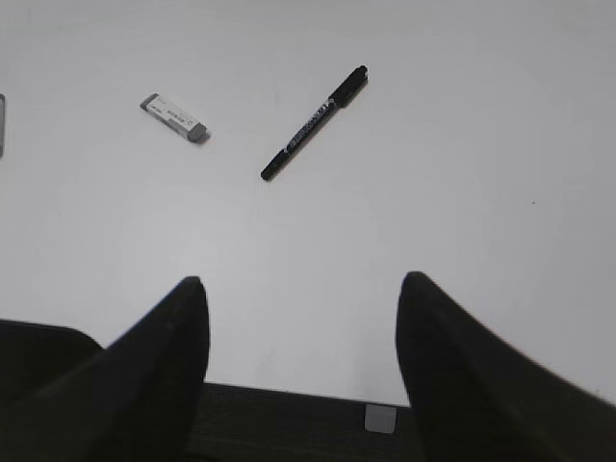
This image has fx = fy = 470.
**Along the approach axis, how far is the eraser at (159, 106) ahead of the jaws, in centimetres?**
about 29.0 cm

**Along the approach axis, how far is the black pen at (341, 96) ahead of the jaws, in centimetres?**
about 30.0 cm

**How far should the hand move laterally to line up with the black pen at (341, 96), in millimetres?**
36 mm right

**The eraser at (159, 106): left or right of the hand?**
left

